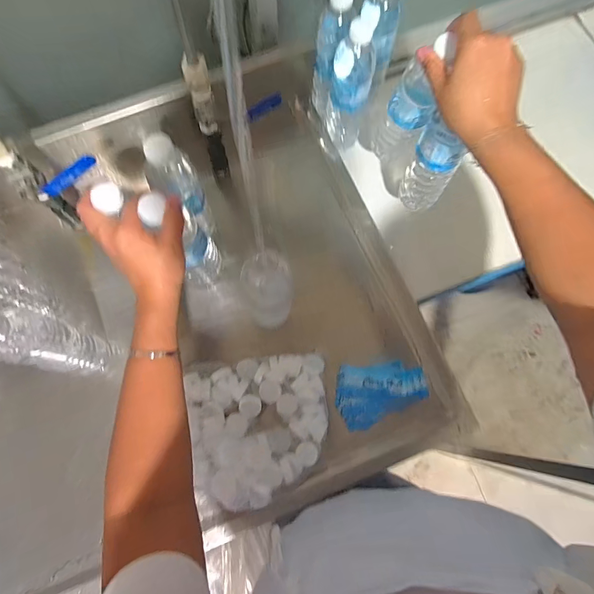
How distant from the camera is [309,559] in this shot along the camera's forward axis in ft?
1.20

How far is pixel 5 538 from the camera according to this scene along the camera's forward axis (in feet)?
2.11

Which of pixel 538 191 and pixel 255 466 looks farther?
pixel 255 466

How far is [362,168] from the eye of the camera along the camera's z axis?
69.9 centimetres

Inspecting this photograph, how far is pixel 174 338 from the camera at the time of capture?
392mm

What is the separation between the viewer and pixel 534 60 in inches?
33.75

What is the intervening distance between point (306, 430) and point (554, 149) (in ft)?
2.62

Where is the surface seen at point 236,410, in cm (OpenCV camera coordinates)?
(-8.8, 16.7, 51.0)

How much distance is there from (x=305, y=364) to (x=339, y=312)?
0.11 m

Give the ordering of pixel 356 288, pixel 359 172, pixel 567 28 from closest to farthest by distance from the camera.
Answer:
pixel 356 288
pixel 359 172
pixel 567 28

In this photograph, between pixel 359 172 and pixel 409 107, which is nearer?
pixel 409 107

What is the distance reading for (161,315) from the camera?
0.38 metres

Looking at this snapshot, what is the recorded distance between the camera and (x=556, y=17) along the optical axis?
0.81 metres

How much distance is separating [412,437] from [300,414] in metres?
0.17

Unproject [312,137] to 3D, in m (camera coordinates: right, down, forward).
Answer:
(0.024, -0.261, 0.641)

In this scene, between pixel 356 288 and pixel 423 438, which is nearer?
pixel 423 438

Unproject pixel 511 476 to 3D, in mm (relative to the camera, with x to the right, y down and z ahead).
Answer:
(822, 695, 1365)

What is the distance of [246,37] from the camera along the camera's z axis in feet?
1.95

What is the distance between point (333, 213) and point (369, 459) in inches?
15.44

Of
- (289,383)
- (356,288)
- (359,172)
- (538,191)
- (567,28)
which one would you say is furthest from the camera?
(567,28)

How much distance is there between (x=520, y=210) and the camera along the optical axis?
36.7 centimetres

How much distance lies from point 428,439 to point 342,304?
240 mm

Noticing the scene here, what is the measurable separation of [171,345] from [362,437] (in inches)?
11.97
